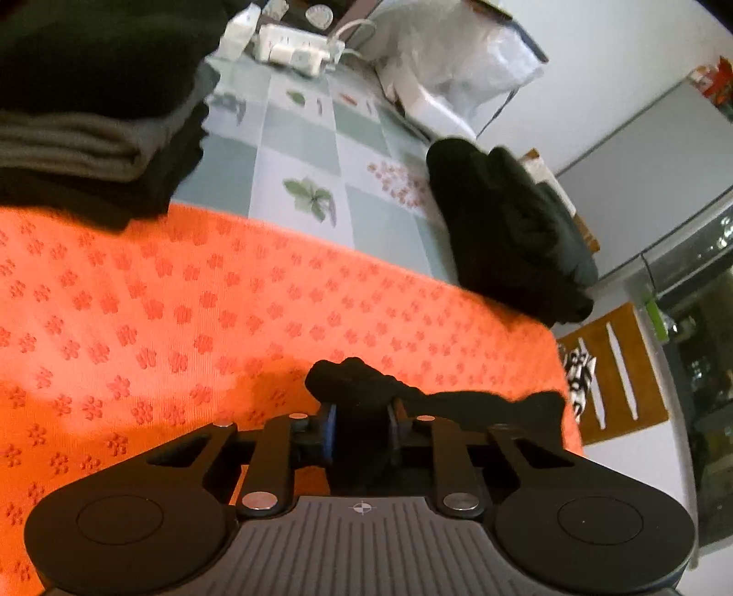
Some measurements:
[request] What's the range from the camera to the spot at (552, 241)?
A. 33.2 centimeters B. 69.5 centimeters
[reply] A.
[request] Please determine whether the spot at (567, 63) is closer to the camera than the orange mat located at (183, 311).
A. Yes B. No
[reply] B.
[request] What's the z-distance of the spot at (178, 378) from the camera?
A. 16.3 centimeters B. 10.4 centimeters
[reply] A.
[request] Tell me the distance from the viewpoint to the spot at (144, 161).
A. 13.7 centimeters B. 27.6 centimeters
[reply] A.
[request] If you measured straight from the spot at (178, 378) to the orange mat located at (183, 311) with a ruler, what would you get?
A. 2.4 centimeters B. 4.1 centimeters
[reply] B.
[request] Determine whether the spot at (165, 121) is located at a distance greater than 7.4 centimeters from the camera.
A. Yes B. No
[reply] A.
